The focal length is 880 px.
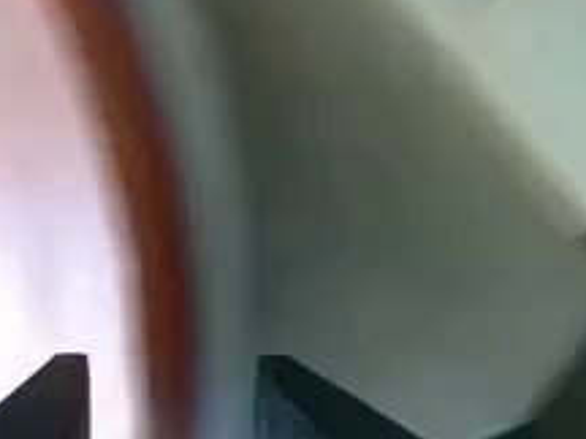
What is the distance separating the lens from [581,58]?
26.1cm

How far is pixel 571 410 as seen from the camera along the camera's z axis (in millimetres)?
100

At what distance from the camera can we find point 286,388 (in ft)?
0.31

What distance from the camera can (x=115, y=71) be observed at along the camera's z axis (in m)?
0.10

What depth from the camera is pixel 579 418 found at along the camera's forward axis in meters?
0.10

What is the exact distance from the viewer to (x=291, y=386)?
96 mm

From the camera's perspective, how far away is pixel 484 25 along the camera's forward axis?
27.4 centimetres
